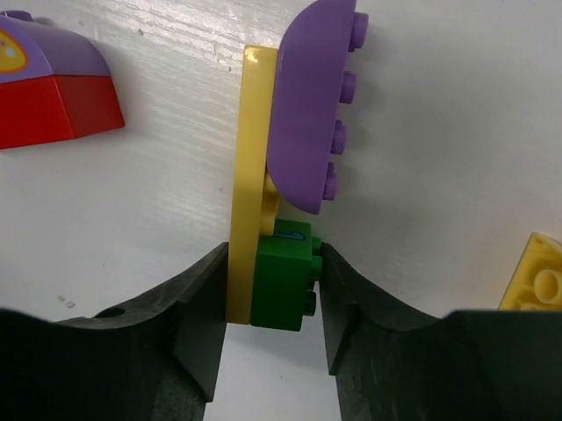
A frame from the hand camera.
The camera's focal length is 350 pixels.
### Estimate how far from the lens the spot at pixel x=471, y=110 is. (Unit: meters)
It's roughly 0.127 m from the lens.

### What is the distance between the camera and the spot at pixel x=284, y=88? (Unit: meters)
Around 0.098 m.

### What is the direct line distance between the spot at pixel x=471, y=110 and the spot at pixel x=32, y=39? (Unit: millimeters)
I'd say 145 mm.

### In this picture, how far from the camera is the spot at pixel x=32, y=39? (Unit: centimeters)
That's 9.9 cm.

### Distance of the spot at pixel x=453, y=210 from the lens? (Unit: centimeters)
The spot at pixel x=453, y=210 sits about 14.0 cm away.

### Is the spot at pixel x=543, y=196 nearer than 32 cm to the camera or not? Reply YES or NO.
YES.

